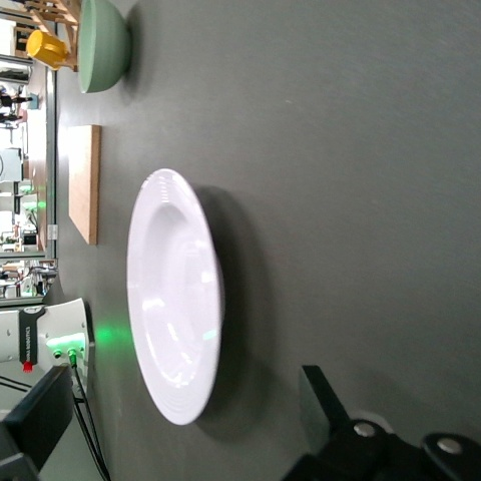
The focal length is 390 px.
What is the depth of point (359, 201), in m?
0.19
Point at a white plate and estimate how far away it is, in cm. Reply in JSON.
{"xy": [174, 283], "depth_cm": 37.9}
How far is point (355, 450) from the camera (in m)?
0.10
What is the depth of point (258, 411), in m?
0.27
